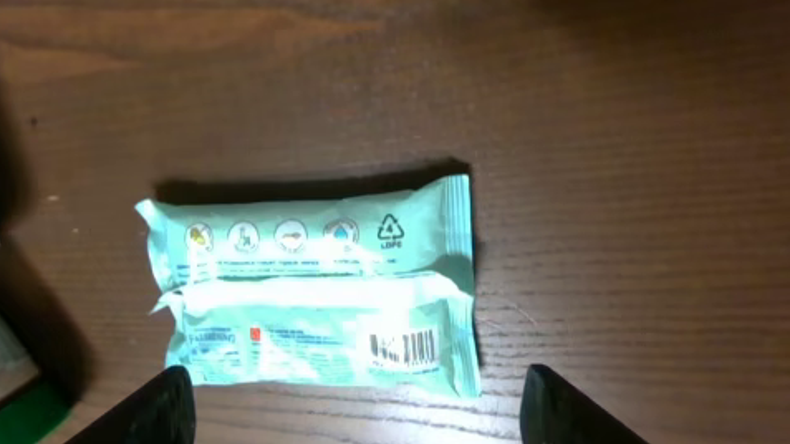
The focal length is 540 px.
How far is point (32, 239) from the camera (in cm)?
25.4
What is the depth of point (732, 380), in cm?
19.3
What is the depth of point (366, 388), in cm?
23.0
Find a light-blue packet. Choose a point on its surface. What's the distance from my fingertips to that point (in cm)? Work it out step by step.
Where the fingertips would meet: pixel (349, 416), depth: about 9.5 cm
Light-blue packet: pixel (317, 289), depth: about 20.2 cm
Forward = object depth - fingertip depth = 20.2 - 9.5 = 10.7 cm
Right of the fingertips: about -1.2 cm
Down from the fingertips: about -0.9 cm
Straight-line distance = sqrt(forward^2 + right^2 + down^2) = sqrt(10.7^2 + (-1.2)^2 + (-0.9)^2) = 10.8 cm
